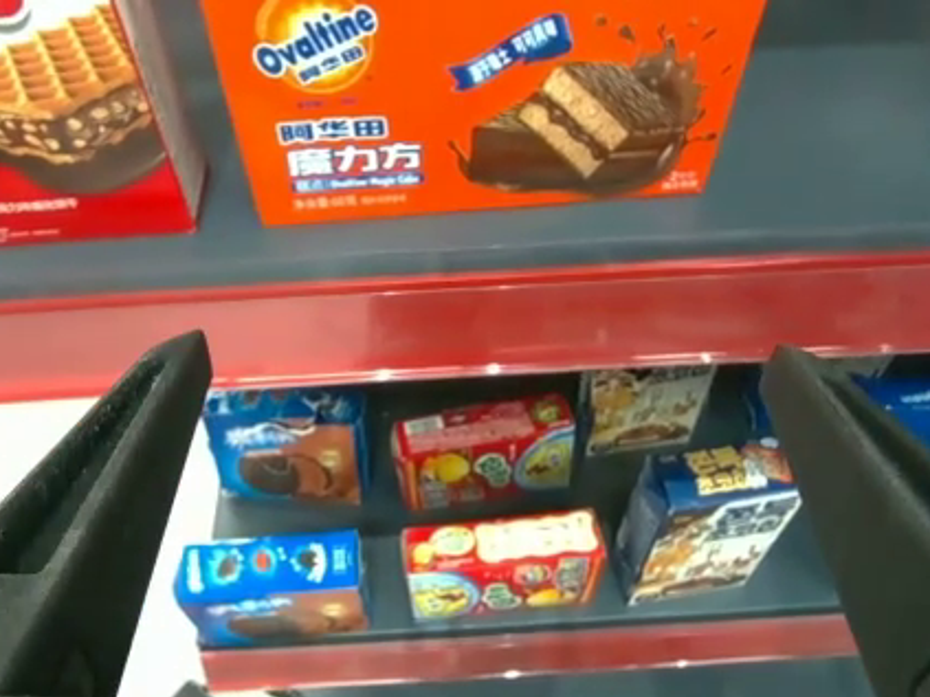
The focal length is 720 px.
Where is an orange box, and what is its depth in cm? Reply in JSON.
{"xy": [445, 106], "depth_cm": 24.3}
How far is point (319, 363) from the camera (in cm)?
27.7
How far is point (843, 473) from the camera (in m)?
0.103
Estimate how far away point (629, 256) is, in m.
0.263
